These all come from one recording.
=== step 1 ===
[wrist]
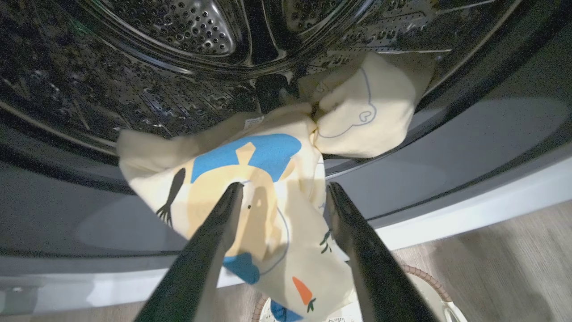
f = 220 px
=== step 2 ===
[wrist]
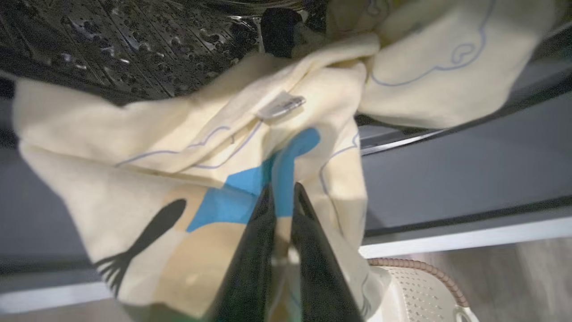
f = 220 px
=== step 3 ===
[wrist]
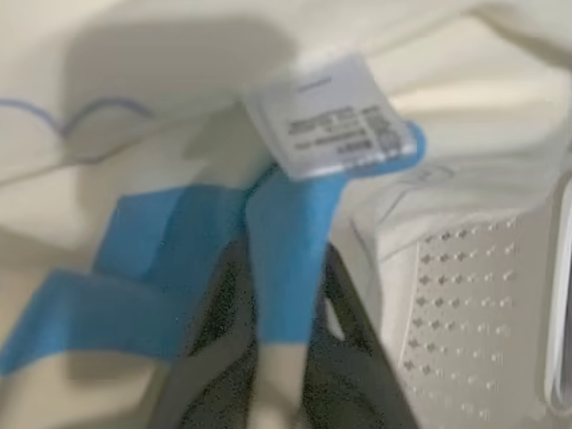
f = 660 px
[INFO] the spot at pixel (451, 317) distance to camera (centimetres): 32.8
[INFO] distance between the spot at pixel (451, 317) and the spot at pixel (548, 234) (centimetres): 7.5
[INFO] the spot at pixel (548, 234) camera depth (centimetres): 27.2
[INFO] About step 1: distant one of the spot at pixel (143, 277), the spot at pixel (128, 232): spot at pixel (143, 277)
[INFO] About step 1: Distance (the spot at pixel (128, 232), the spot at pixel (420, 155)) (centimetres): 22.9
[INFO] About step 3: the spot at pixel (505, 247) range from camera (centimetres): 29.7
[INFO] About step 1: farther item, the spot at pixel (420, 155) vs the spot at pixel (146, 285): spot at pixel (146, 285)
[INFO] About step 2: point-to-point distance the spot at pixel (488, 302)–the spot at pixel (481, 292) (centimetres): 2.1
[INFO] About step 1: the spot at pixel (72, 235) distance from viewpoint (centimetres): 13.7
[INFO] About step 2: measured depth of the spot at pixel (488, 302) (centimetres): 38.3
